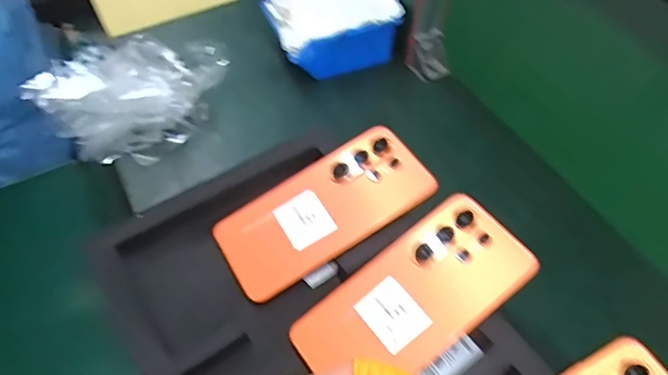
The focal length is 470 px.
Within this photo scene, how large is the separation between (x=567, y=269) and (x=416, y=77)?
263 millimetres

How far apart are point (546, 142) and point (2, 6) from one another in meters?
0.892

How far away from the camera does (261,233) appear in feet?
1.240

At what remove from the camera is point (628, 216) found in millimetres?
765

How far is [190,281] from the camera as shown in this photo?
1.254 feet

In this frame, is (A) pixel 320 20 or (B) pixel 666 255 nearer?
(A) pixel 320 20

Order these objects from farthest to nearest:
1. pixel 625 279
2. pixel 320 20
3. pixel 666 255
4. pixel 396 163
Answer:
pixel 666 255, pixel 320 20, pixel 625 279, pixel 396 163

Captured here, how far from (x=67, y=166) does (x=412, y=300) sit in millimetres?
658

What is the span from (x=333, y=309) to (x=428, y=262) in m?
0.077

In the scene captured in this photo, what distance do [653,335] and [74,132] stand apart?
58.0 centimetres

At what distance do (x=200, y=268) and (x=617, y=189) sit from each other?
0.697 metres

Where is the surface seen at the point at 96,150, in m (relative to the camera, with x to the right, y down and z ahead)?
(-0.243, -0.038, 0.487)

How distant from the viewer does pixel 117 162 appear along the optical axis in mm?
491

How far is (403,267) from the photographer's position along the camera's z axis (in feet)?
1.137

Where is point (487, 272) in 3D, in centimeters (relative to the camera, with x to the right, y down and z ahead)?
(10.8, 6.0, 33.4)

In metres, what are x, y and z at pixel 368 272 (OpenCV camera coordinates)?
(0.025, 0.063, 0.351)

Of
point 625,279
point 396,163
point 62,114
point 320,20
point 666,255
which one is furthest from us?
point 666,255

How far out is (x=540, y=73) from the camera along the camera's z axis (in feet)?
2.574

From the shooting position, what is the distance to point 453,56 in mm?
778

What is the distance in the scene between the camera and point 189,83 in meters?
0.511

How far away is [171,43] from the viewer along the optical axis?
60.3 cm

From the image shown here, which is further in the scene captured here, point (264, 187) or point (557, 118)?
point (557, 118)
